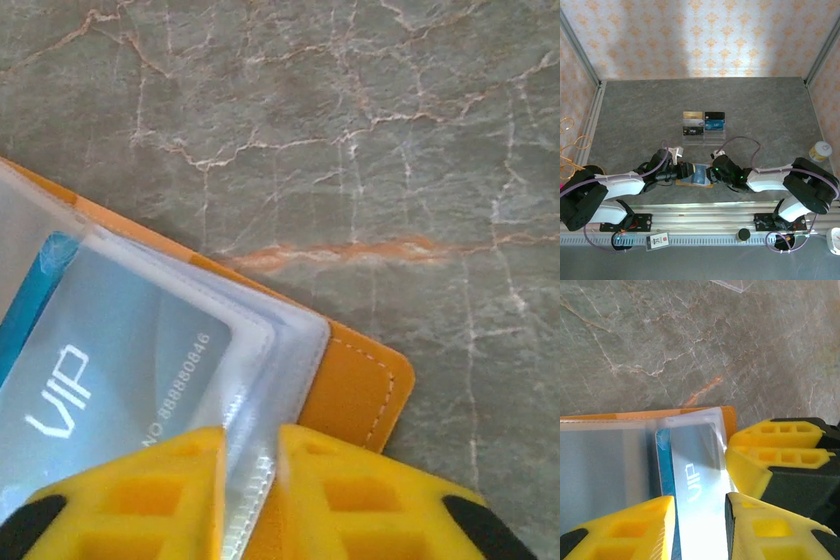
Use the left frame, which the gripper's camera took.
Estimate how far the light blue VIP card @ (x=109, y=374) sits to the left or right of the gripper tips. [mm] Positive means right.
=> -32
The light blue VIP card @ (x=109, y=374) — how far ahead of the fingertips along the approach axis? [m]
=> 0.013
